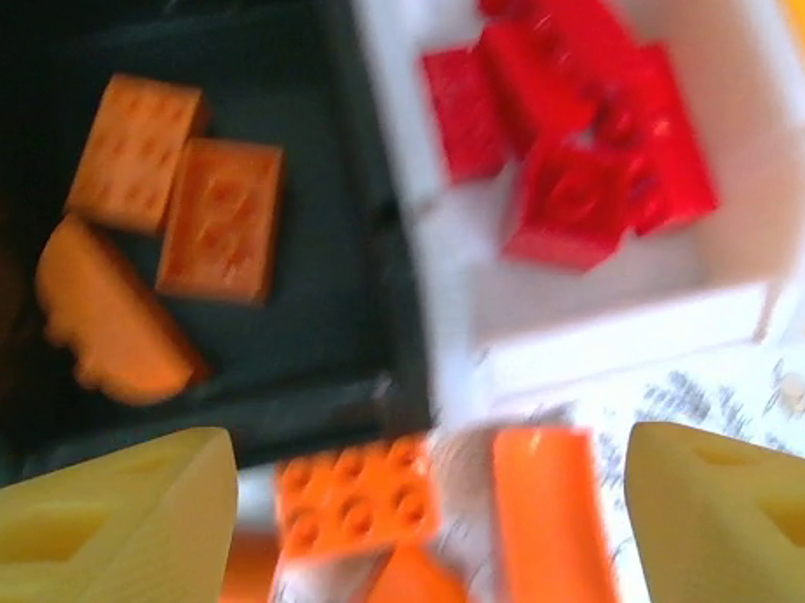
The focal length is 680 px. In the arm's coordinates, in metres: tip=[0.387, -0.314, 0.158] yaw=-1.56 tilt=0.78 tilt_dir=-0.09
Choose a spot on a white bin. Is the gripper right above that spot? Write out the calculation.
White bin: pixel (727, 189)
Going straight down, the gripper lands at: (394, 444)
Error right in the image ≈ 0.109 m
Error up in the image ≈ 0.078 m
Image right, in the arm's axes = (cos(yaw), sin(yaw)) = (cos(-1.56), sin(-1.56)) = (0.011, -1.000)
Image up, in the arm's axes = (-sin(yaw), cos(yaw)) = (1.000, 0.011)
Move = error right × image right + error up × image up = 0.109 × (0.011, -1.000) + 0.078 × (1.000, 0.011) = (0.079, -0.108) m
Target = tip + move = (0.387, -0.314) + (0.079, -0.108) = (0.466, -0.422) m
Distance to move = √(0.079² + (-0.108)²) = 0.134 m
Lined up (within 0.02 m)? 0.134 ≥ 0.02, so no
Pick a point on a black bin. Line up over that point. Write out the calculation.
Black bin: pixel (293, 75)
Going straight down, the gripper lands at: (394, 444)
Error right in the image ≈ -0.039 m
Error up in the image ≈ 0.134 m
Image right, in the arm's axes = (cos(yaw), sin(yaw)) = (cos(-1.56), sin(-1.56)) = (0.011, -1.000)
Image up, in the arm's axes = (-sin(yaw), cos(yaw)) = (1.000, 0.011)
Move = error right × image right + error up × image up = -0.039 × (0.011, -1.000) + 0.134 × (1.000, 0.011) = (0.134, 0.040) m
Target = tip + move = (0.387, -0.314) + (0.134, 0.040) = (0.521, -0.274) m
Distance to move = √(0.134² + 0.040²) = 0.140 m
Lined up before the move (within 0.02 m)? 0.140 ≥ 0.02, so no
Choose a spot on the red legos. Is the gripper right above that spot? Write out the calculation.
Red legos: pixel (588, 121)
Going straight down, the gripper lands at: (394, 444)
Error right in the image ≈ 0.065 m
Error up in the image ≈ 0.103 m
Image right, in the arm's axes = (cos(yaw), sin(yaw)) = (cos(-1.56), sin(-1.56)) = (0.011, -1.000)
Image up, in the arm's axes = (-sin(yaw), cos(yaw)) = (1.000, 0.011)
Move = error right × image right + error up × image up = 0.065 × (0.011, -1.000) + 0.103 × (1.000, 0.011) = (0.104, -0.064) m
Target = tip + move = (0.387, -0.314) + (0.104, -0.064) = (0.491, -0.378) m
Distance to move = √(0.104² + (-0.064)²) = 0.122 m
Lined up (within 0.02 m)? 0.122 ≥ 0.02, so no
